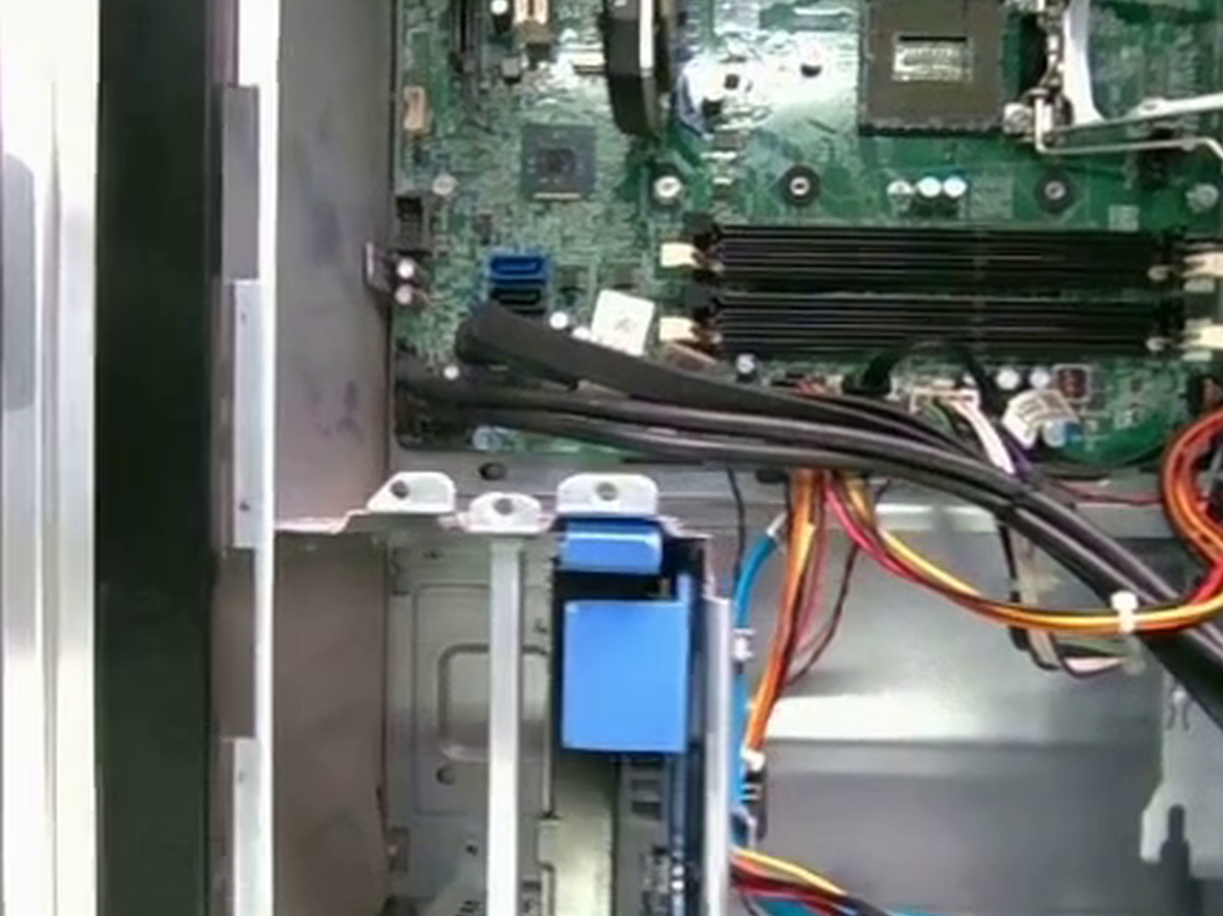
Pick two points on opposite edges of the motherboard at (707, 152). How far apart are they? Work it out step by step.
True span ≈ 24.5 cm
Endpoints: (399, 147), (1220, 162)
Span in pixels = √((1220 − 399)² + (162 − 147)²) = 821 px
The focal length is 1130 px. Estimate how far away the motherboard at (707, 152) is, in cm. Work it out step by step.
Depth = focal length × true span / span in pixels = 1130 × 24.5 / 821 = 33.7 cm
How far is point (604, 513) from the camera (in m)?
0.20
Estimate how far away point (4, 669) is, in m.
0.36
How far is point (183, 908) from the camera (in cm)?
18.3
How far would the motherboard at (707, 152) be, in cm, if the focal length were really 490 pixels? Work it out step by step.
Depth = focal length × true span / span in pixels = 490 × 24.5 / 821 = 14.6 cm
